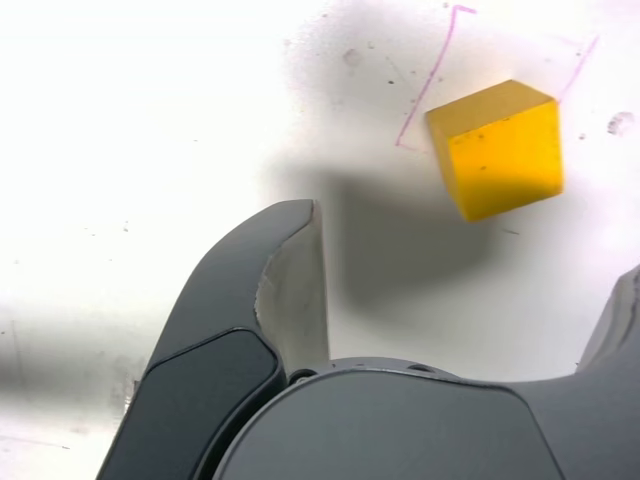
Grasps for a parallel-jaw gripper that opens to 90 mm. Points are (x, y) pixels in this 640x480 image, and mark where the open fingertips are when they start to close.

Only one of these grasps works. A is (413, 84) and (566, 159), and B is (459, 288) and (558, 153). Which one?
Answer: A

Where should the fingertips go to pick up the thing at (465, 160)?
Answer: [[388, 179], [583, 101]]

